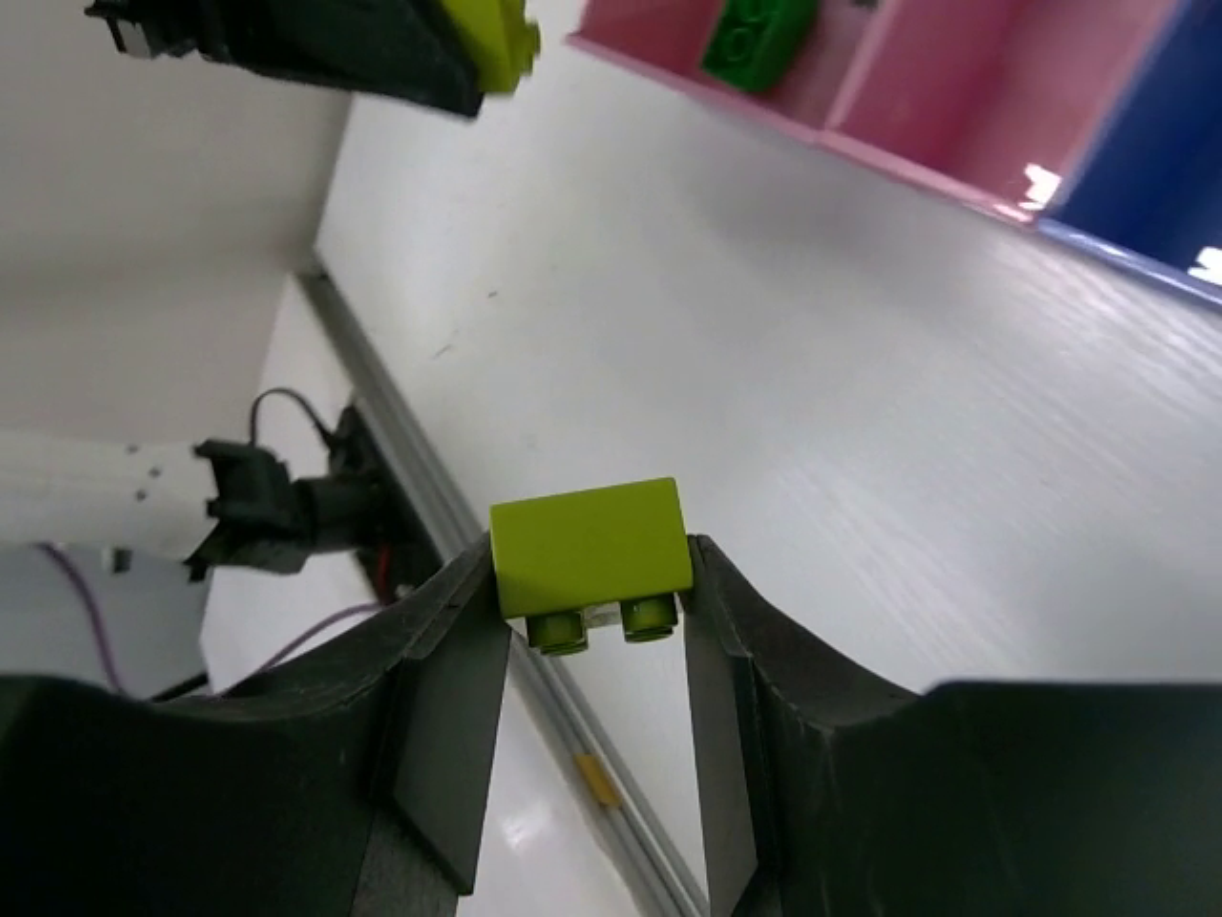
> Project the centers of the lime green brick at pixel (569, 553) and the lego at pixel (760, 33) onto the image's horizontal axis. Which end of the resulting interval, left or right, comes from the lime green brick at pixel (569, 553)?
Left
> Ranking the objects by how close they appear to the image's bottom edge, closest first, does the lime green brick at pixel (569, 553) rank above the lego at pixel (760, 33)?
Yes
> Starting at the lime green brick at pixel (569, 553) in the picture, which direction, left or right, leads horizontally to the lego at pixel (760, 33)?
Right
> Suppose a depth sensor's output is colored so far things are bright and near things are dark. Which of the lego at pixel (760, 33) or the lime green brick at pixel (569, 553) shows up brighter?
The lego
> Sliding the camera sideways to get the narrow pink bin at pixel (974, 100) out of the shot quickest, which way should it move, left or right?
Left
